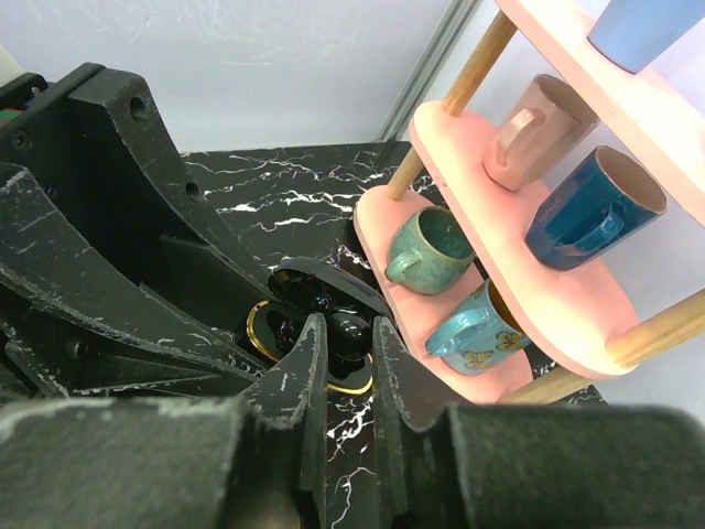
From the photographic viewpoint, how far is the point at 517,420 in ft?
0.106

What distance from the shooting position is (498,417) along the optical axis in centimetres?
3.4

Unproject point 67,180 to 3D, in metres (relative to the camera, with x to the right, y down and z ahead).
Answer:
(-0.085, -0.026, 0.125)

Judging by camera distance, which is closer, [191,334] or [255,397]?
[255,397]

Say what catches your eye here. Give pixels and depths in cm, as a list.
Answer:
- small dark glossy earbud (353,328): 15.6 cm

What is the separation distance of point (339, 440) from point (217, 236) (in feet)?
1.189

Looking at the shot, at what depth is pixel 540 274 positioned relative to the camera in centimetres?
44.1

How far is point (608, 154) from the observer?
0.402m

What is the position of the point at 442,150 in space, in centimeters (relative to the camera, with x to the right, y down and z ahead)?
(10.1, -14.0, 50.8)

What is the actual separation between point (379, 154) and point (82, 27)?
0.480 meters

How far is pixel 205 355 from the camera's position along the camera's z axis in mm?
135

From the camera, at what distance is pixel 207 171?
1.975ft

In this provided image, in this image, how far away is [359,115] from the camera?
79.1cm

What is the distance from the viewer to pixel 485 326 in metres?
0.467

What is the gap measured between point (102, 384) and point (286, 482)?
0.104m

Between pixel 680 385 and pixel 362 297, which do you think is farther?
pixel 680 385

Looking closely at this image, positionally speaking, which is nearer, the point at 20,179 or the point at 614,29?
the point at 20,179

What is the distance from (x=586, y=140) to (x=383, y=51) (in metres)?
0.340
